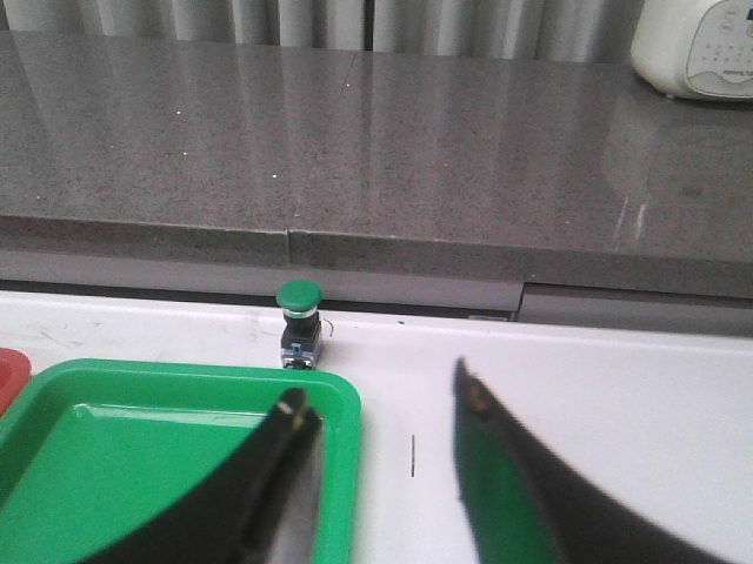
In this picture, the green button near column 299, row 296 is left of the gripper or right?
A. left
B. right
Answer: A
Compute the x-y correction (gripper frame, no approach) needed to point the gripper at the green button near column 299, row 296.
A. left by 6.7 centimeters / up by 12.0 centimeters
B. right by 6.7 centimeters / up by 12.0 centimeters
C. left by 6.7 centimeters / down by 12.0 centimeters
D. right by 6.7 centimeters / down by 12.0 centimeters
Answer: C
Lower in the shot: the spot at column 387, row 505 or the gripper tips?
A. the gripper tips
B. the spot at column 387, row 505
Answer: B
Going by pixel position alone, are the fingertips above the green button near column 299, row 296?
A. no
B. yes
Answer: A
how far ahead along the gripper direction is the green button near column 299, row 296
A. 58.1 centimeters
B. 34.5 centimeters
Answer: B
